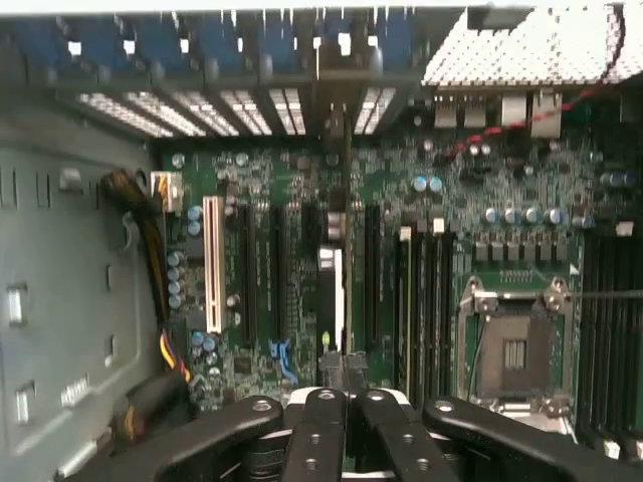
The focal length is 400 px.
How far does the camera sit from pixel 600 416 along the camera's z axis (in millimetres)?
263

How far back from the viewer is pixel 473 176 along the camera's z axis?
0.807 feet

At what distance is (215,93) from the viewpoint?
6.32 inches

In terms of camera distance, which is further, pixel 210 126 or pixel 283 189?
pixel 283 189

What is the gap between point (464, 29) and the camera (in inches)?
5.85

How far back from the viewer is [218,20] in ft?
0.414

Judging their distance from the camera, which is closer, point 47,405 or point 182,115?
point 47,405

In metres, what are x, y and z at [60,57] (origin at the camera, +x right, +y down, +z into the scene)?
(-0.094, -0.068, 0.141)

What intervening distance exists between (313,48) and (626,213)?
0.235 meters

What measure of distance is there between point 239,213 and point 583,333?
0.790ft

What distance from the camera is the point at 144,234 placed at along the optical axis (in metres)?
0.239

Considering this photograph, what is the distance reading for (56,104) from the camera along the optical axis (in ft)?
0.542

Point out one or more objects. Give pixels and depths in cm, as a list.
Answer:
- motherboard (503, 270): 25.9 cm
- gpu (336, 292): 18.3 cm

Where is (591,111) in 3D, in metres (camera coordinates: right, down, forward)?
(0.171, -0.085, 0.247)

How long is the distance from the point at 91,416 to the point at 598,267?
30.9cm

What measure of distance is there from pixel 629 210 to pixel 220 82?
0.866 ft

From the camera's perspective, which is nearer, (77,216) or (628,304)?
(77,216)

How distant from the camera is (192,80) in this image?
14.8cm
